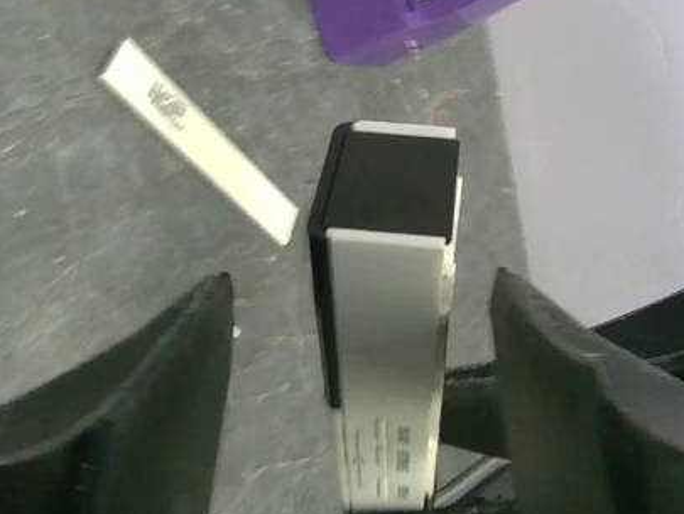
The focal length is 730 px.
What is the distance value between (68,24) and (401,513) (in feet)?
0.905

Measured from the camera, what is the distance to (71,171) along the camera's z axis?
0.334 meters

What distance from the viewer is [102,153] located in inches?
13.71

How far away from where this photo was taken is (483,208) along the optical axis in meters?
0.714

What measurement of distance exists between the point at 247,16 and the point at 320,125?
91 millimetres

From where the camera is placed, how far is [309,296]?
1.531 ft

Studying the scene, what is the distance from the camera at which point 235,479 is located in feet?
1.293

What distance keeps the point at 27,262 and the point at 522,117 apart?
644mm

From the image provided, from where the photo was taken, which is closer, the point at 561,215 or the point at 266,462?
the point at 266,462

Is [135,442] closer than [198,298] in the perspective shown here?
Yes

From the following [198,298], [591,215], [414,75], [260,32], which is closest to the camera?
[198,298]

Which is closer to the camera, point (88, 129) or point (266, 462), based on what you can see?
point (88, 129)

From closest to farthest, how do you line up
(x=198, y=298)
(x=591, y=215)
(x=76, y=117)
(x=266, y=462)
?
(x=198, y=298)
(x=76, y=117)
(x=266, y=462)
(x=591, y=215)

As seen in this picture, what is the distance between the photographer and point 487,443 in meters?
0.203

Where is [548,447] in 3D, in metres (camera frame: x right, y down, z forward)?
(0.030, 0.027, 0.105)

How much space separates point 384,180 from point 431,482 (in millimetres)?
82

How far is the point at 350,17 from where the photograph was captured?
0.502 metres

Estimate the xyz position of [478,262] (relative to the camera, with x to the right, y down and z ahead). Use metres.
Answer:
(0.129, 0.005, 0.685)

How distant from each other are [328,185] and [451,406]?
0.311 feet

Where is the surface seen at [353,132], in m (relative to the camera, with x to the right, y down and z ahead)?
(0.002, -0.022, 0.125)

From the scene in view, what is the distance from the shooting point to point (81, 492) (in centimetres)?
7.2

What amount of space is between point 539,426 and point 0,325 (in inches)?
9.91

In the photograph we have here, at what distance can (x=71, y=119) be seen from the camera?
1.107 feet
